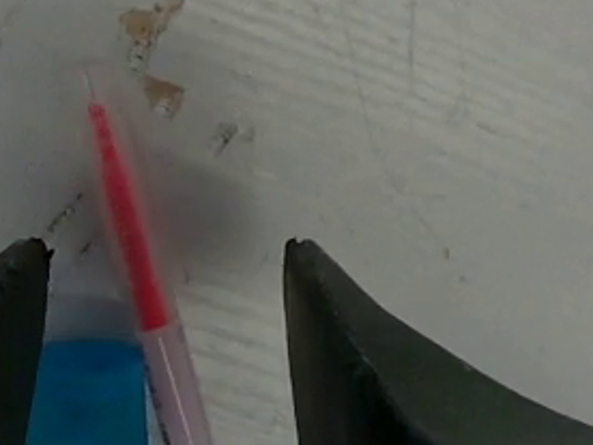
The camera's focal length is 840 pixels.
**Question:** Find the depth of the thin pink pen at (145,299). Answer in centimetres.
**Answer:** About 17.0 centimetres.

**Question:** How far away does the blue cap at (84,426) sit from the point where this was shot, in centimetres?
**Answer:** I'd say 16.1 centimetres.

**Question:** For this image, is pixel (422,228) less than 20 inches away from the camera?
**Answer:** yep

